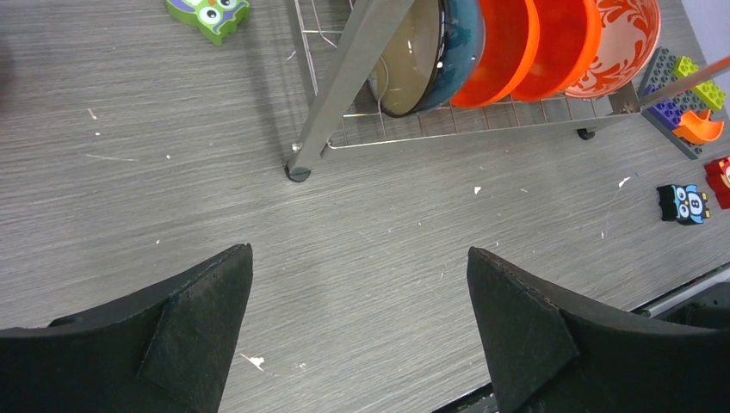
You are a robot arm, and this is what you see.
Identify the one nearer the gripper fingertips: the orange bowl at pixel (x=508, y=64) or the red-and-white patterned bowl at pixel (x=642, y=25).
the orange bowl
